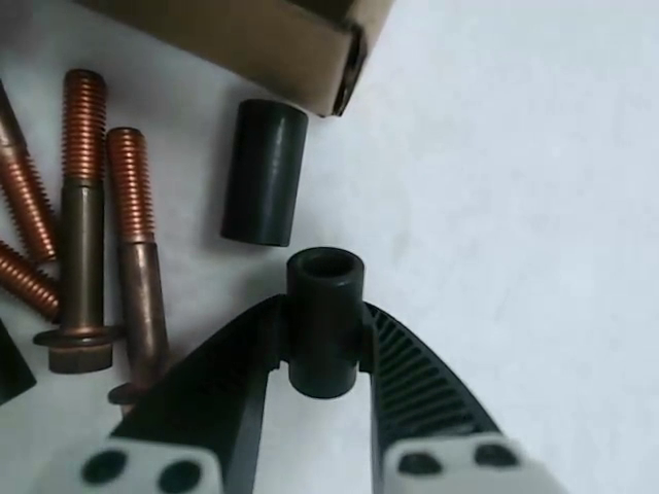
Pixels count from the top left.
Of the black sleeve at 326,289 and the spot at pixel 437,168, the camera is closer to the black sleeve at 326,289.
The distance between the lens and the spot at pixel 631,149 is 13.5 cm.
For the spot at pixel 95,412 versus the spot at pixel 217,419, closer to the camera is the spot at pixel 217,419.
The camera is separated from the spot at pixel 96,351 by 11.6 cm.
